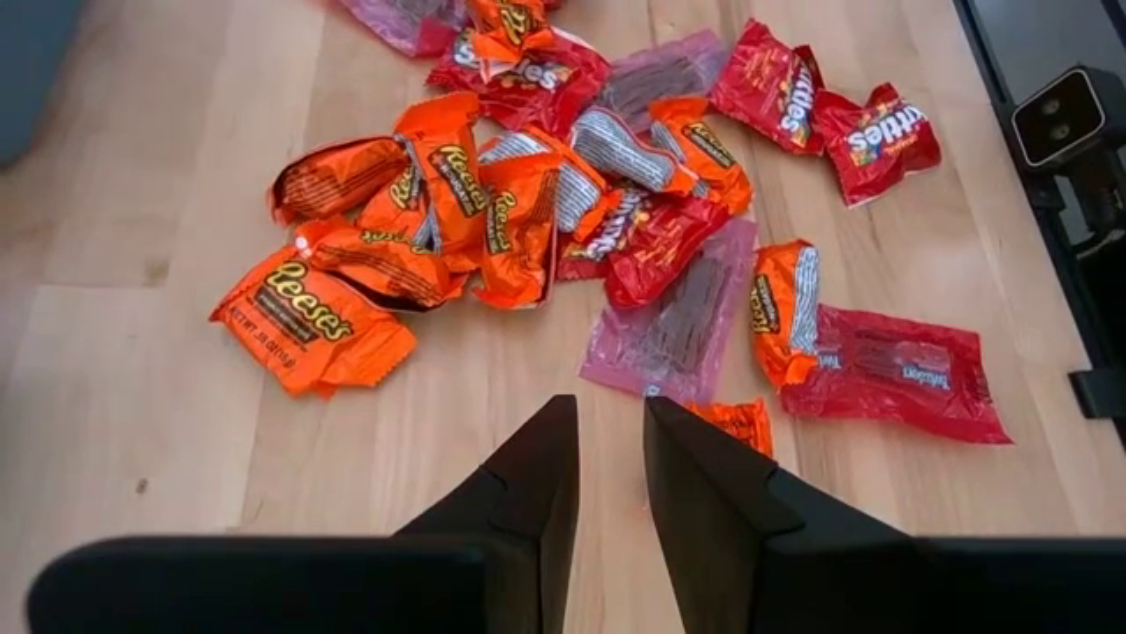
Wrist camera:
Can you estimate how long the orange packet seen at (326, 342) is?
a: 70 mm
b: 35 mm
c: 18 mm
d: 9 mm
a

Exceeds 100 mm in width: the orange packet seen at (326, 342)?
a: Yes
b: No
b

What is the distance between the red packet seen at (882, 138) and the orange packet seen at (326, 342), measured point to point?
a: 143 mm
b: 310 mm
b

